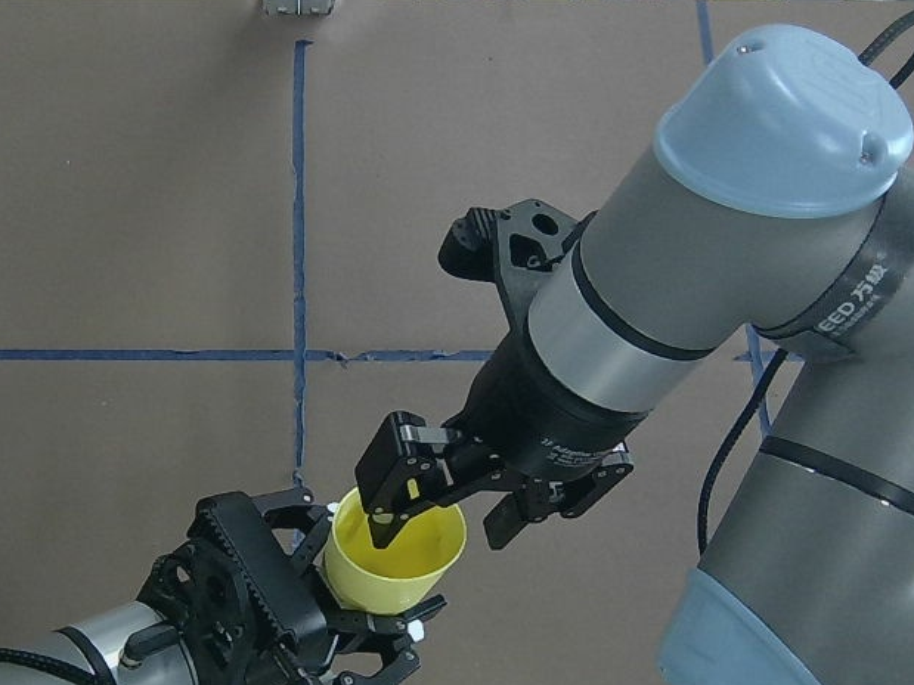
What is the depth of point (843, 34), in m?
1.024
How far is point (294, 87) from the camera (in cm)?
99.9
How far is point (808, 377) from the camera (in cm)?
41.4
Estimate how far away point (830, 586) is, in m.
0.389
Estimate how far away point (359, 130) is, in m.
0.982
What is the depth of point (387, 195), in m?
0.959
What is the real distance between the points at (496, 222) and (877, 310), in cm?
19.0
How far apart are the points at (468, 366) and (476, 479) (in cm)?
37.4
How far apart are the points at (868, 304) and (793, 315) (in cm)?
2.5
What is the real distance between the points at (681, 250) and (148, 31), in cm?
79.3
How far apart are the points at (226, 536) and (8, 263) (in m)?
0.557
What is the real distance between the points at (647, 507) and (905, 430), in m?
0.477
